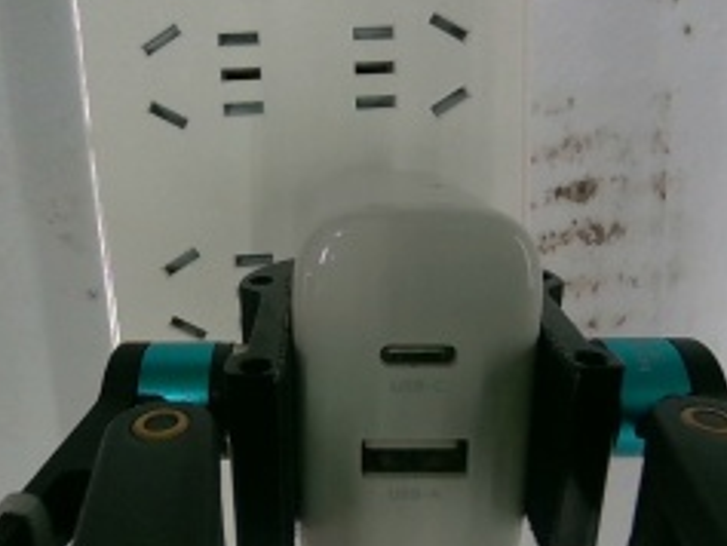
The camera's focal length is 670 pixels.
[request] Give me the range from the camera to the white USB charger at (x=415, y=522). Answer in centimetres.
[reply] About 8.9 centimetres.
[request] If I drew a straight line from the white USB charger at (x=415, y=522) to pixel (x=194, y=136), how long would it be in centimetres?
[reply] About 8.0 centimetres.
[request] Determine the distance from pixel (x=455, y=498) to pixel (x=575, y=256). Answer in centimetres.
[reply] About 9.5 centimetres.
